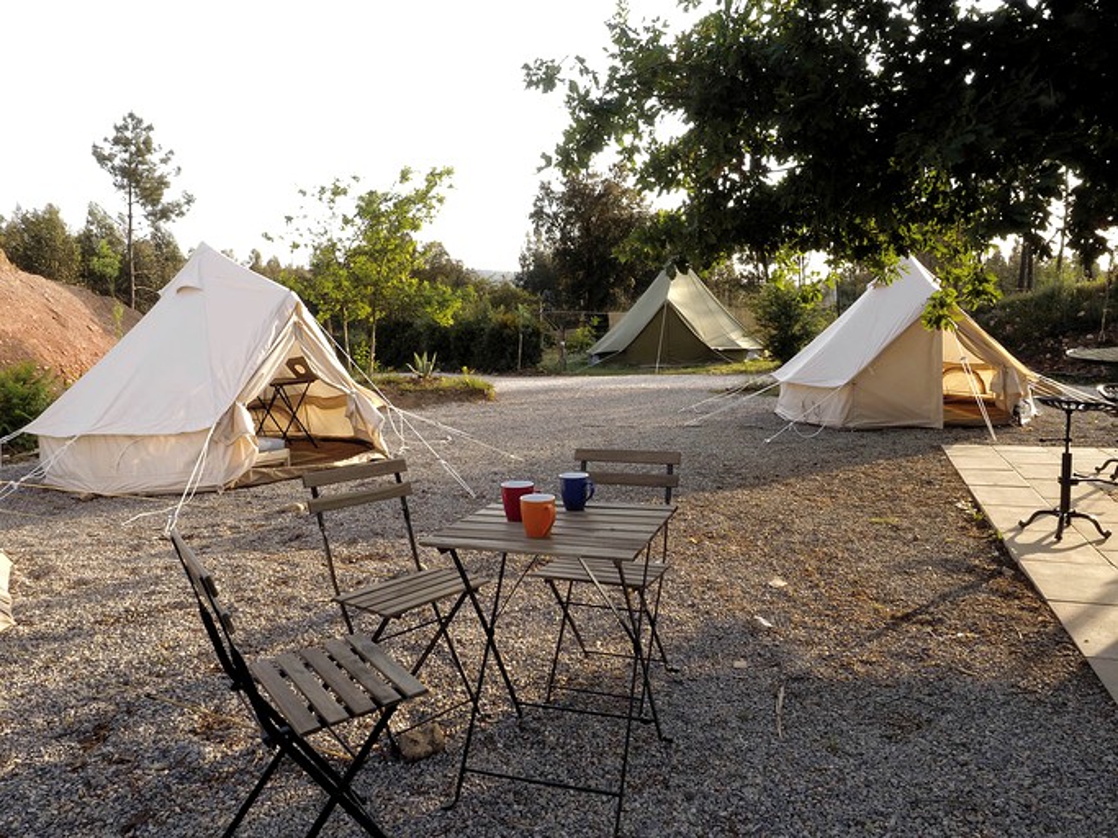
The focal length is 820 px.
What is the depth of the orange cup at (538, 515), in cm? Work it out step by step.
Edge pixels: (538, 492), (538, 539)
Real span ≈ 15.5 cm
Span in the image = 539 − 492 = 47 px
Depth = focal length × real span / span in the image = 820 × 15.5 / 47 = 270.4 cm
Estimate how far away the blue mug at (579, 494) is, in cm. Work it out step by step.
Edge pixels: (577, 471), (577, 512)
Real span ≈ 15.5 cm
Span in the image = 512 − 471 = 41 px
Depth = focal length × real span / span in the image = 820 × 15.5 / 41 = 310.0 cm
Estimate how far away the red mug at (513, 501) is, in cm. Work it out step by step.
Edge pixels: (517, 479), (517, 522)
Real span ≈ 15.5 cm
Span in the image = 522 − 479 = 43 px
Depth = focal length × real span / span in the image = 820 × 15.5 / 43 = 295.6 cm
